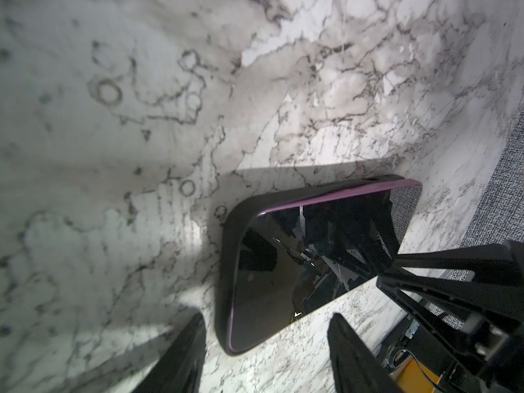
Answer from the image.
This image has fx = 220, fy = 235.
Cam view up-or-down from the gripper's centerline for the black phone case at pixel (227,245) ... Up
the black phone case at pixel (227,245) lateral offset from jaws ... 0.5 in to the left
